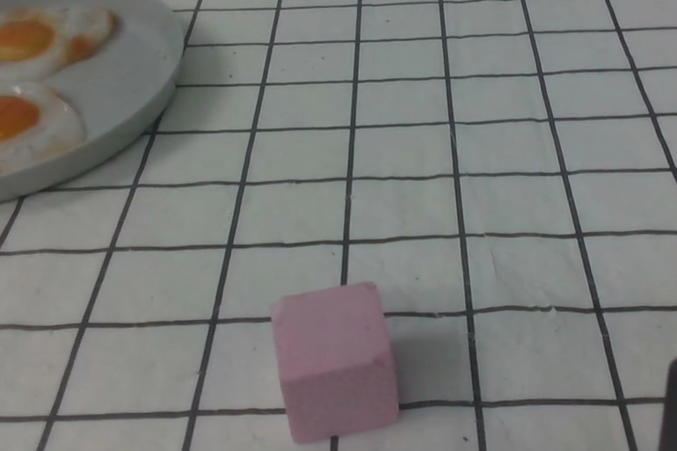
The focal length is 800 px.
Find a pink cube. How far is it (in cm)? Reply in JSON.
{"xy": [335, 361], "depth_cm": 23.6}
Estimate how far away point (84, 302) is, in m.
0.308
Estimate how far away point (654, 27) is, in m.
0.439
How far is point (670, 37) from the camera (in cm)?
43.1
